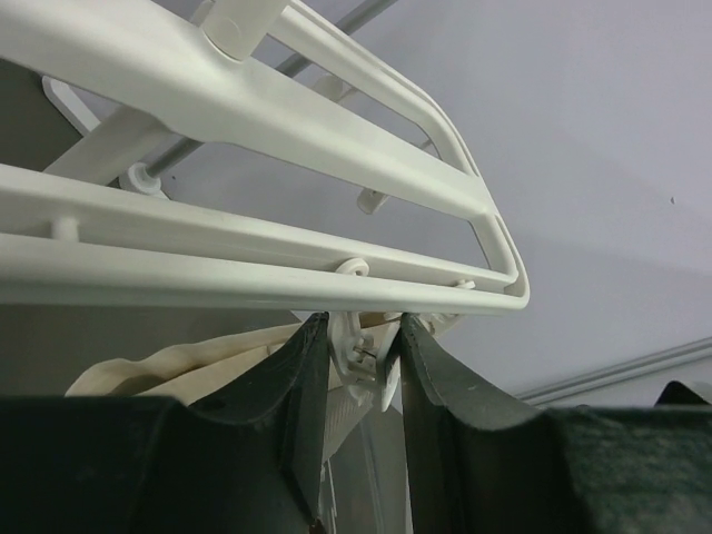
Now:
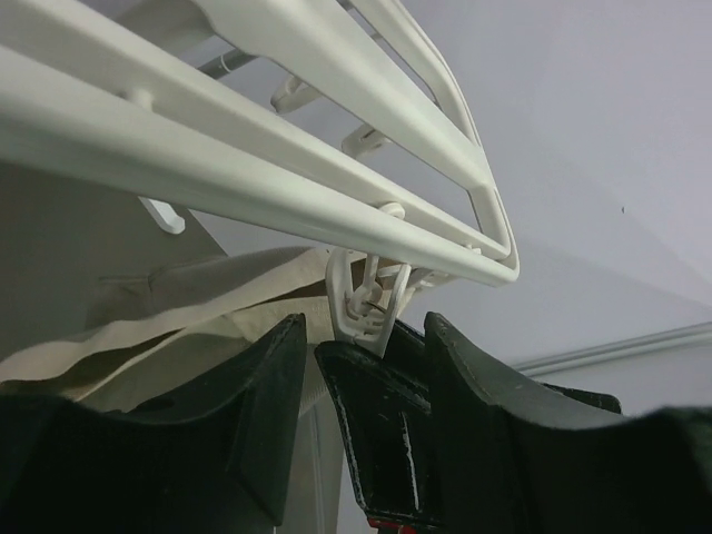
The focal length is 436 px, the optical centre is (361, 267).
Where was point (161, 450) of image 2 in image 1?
on the gripper
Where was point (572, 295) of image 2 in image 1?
[629, 297]
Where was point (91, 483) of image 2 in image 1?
on the gripper
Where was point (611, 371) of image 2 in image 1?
[687, 375]
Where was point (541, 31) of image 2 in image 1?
[550, 33]
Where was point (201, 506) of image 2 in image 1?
on the gripper
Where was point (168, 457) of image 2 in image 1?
on the gripper
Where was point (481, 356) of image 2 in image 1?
on the gripper
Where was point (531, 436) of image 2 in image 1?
on the gripper
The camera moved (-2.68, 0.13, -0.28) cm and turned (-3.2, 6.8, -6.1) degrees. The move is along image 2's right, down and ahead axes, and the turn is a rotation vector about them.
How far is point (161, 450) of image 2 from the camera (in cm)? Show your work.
Same point in image 1: it moves with the camera, so can't triangulate
Estimated depth ≈ 4.9 cm
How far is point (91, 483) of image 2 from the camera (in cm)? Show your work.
Same point in image 1: it moves with the camera, so can't triangulate
Estimated depth ≈ 4.2 cm
